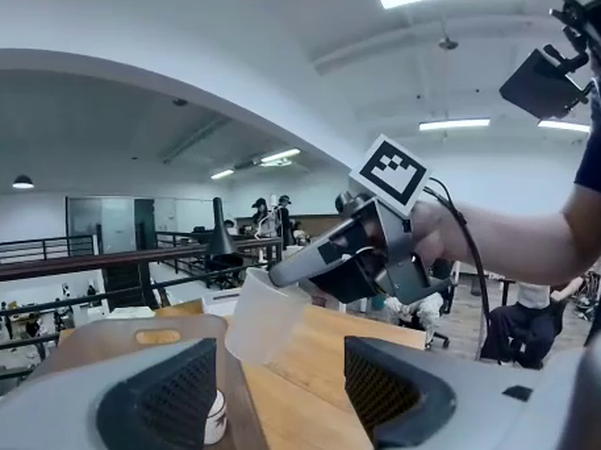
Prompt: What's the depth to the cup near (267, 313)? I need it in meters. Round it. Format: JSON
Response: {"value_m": 0.18}

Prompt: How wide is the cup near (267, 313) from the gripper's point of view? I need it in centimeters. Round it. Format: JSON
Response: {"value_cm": 6}

